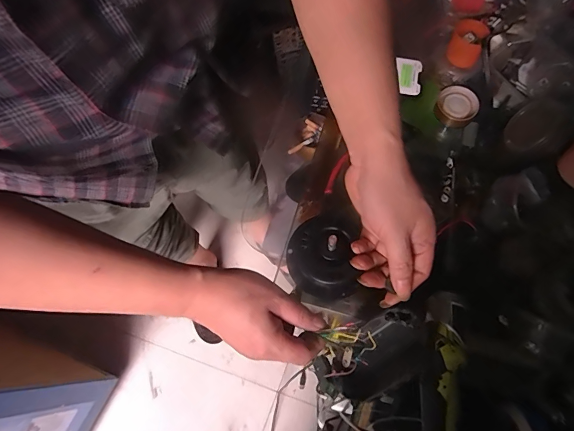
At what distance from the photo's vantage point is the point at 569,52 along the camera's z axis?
50.4 cm

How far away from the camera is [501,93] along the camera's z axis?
0.567 m

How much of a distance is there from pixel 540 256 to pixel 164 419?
1.230 metres

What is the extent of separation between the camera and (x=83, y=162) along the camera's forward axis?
42.3 centimetres

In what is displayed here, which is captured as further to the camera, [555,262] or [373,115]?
[555,262]

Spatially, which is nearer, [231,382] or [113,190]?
[113,190]

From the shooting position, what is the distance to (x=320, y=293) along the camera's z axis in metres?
0.461

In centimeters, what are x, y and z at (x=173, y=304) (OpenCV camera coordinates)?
(-10.2, 8.2, 36.3)

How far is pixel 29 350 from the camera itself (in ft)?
3.775

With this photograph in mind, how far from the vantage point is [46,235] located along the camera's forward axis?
0.331 m

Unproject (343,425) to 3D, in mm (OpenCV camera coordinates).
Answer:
(92, 336, 597)

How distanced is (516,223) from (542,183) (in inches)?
2.51

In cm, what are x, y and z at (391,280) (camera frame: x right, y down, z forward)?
(10.2, 6.3, 35.8)

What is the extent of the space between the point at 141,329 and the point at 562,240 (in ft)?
4.161

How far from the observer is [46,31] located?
258 millimetres

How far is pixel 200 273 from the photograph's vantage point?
37.2 centimetres

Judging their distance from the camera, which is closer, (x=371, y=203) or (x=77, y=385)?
(x=371, y=203)

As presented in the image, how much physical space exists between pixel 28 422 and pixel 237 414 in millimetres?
551

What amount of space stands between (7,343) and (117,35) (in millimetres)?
1132

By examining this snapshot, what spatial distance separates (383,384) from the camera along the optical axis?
1.357ft

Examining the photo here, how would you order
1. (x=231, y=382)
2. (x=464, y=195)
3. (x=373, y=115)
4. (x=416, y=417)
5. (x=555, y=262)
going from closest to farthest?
(x=373, y=115), (x=555, y=262), (x=416, y=417), (x=464, y=195), (x=231, y=382)

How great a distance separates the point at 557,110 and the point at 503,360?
33.4 centimetres

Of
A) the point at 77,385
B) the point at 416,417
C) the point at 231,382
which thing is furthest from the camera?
the point at 231,382
